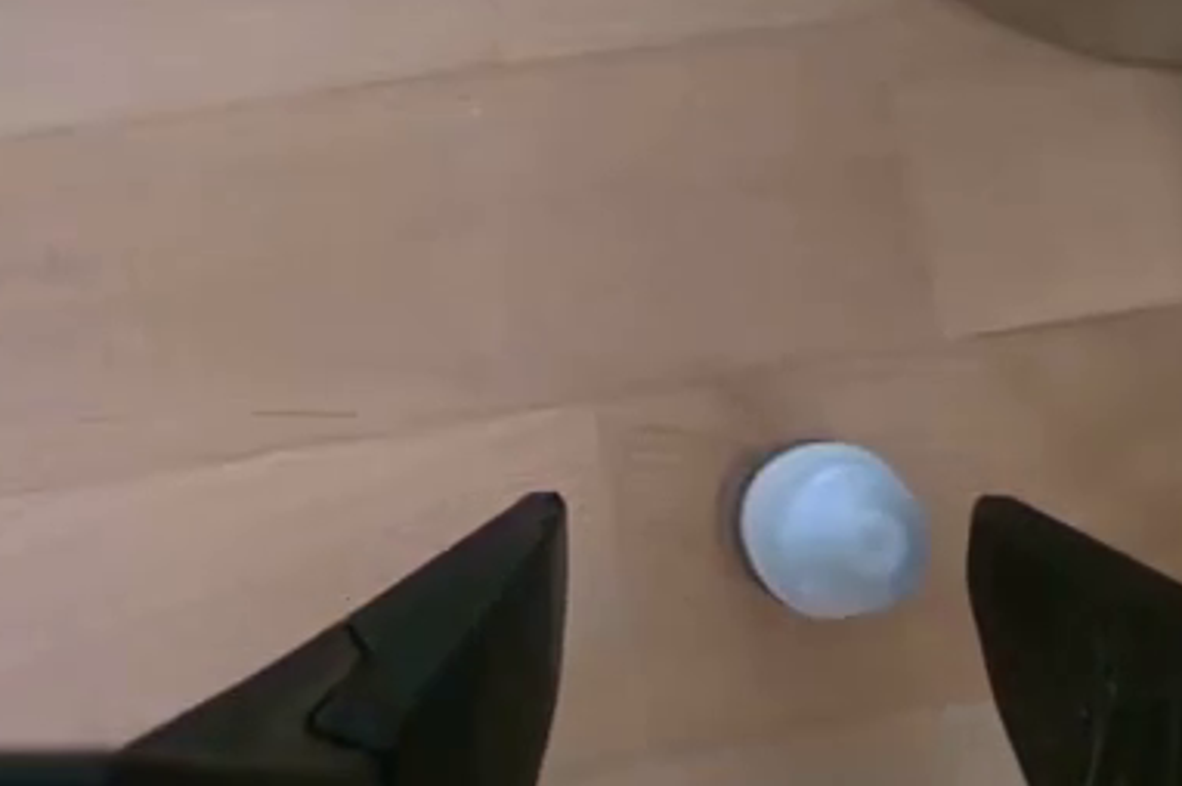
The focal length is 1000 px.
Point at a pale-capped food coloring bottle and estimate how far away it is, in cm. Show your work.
Location: (833, 530)
Endpoints: (833, 444), (833, 617)
Size in pixels = 617 - 444 = 173 px
True size ≈ 1.8 cm
Depth = focal length * true size / size in pixels = 1000 * 1.8 / 173 = 10.4 cm
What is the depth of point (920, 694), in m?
0.14
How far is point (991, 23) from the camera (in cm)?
14.8
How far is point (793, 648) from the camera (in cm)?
13.7
